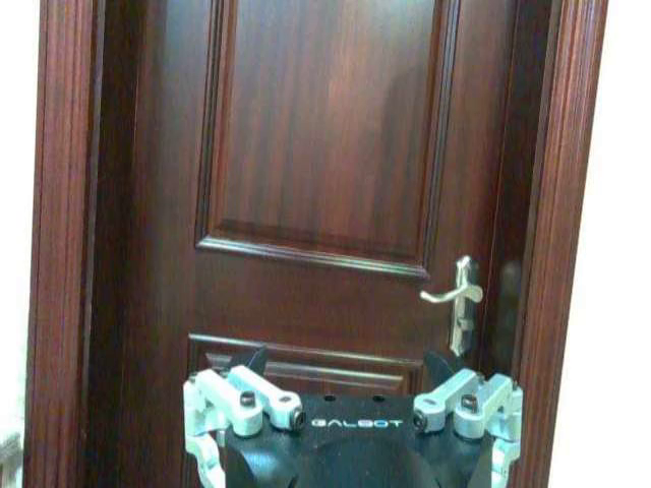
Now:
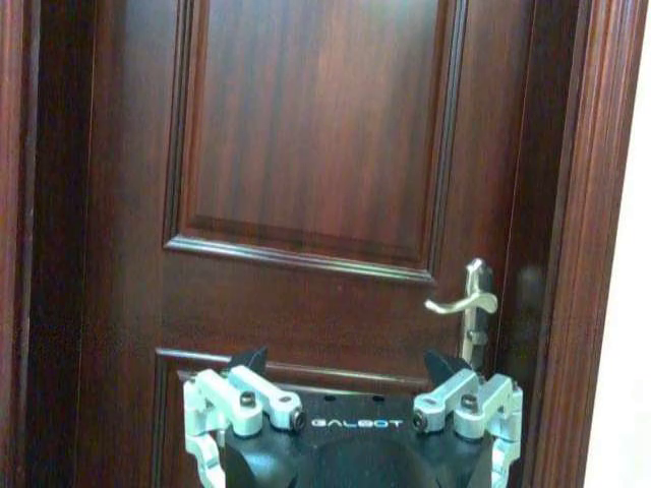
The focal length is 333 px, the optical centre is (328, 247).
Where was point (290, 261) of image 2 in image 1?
[304, 258]
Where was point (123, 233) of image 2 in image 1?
[161, 234]
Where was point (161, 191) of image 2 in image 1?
[193, 198]
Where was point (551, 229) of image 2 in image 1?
[527, 230]
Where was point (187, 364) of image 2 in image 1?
[216, 348]
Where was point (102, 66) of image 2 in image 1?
[144, 91]
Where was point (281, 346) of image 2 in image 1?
[296, 331]
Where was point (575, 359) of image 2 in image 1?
[546, 340]
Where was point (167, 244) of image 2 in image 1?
[198, 243]
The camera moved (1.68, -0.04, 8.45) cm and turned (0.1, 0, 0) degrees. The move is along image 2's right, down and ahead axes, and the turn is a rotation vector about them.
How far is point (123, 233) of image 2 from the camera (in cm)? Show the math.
In image 1: (161, 234)
Lens distortion: small
Corrected for the turn = (161, 234) rotated by (-0.1, 0, 0) degrees = (161, 235)
Disparity in x = 161 - 123 = 38 px
Pixels from centre = 161 - 328 = -167 px
Depth = (focal length * move right - pixels from centre * move ahead) / disparity = (333 * 1.68 - (-167) * 8.45) / 38 = (559.44 - (-1411.15)) / 38 = 1970.59 / 38 = 51.9 cm
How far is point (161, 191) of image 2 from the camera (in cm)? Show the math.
In image 1: (193, 198)
Lens distortion: small, but non-square pixels can throw off triangulation
Depth by eye ~ 51.3 cm
